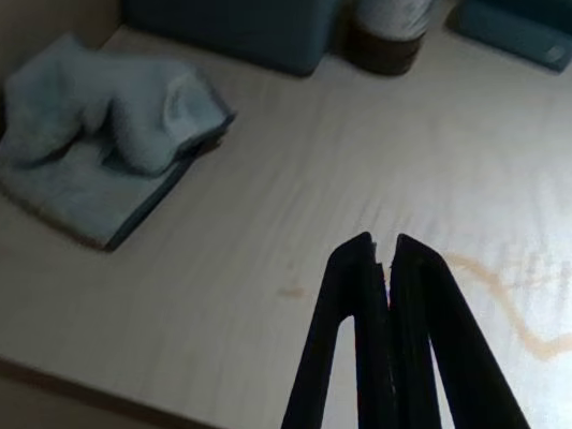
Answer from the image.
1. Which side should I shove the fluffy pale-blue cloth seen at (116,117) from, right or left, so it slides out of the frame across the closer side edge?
right
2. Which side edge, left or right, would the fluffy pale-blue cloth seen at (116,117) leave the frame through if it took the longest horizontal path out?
right
